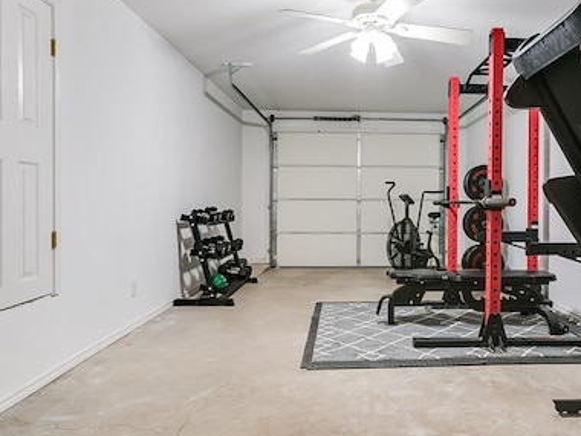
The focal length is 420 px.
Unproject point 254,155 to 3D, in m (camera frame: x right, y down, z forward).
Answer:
(-0.58, -1.15, 7.82)

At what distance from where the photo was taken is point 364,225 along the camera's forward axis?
24.9 ft

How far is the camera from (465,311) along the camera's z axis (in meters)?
4.23

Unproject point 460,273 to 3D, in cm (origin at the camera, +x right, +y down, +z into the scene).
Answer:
(161, 52, 375)

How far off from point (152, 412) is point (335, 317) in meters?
2.09

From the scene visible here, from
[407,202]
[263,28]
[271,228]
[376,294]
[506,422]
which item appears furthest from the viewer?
[271,228]

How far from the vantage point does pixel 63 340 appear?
3.10m

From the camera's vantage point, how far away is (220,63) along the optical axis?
205 inches

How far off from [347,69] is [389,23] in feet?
6.49

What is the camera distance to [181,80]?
5.00 metres

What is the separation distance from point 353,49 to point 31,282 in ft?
9.48

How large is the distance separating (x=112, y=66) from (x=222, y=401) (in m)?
2.70

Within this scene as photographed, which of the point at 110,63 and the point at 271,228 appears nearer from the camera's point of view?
the point at 110,63

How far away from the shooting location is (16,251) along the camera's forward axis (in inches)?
104

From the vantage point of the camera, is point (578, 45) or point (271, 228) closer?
point (578, 45)

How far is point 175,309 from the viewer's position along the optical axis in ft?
15.6

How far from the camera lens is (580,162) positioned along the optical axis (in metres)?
1.60

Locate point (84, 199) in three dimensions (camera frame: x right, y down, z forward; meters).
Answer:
(-1.42, -0.14, 3.32)

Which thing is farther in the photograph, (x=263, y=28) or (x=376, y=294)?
(x=376, y=294)

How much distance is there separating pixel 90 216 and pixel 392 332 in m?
2.53

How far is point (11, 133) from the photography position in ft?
8.43

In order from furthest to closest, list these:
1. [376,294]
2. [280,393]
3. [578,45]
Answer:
[376,294], [280,393], [578,45]

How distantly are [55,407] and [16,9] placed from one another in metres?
2.18
